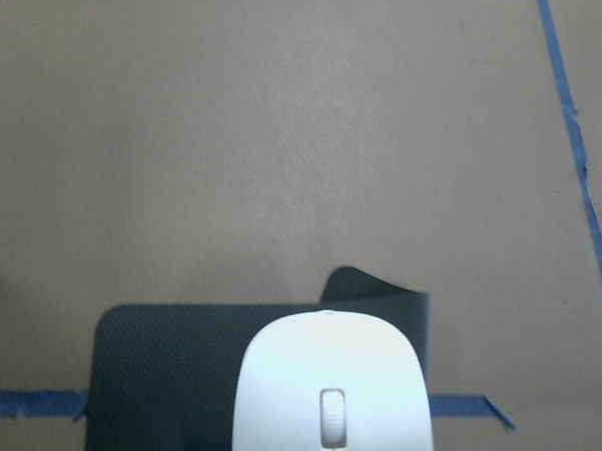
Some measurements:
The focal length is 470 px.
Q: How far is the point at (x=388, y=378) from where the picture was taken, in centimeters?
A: 13.2
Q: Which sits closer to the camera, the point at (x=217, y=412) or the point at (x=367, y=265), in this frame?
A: point at (x=217, y=412)
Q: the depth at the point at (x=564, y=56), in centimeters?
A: 32.9
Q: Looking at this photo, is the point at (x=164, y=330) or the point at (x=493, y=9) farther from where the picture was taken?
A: point at (x=493, y=9)
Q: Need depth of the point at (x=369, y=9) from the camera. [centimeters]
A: 30.4
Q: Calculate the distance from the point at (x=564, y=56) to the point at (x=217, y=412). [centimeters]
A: 32.5
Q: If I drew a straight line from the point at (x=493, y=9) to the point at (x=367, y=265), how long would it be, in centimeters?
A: 22.1
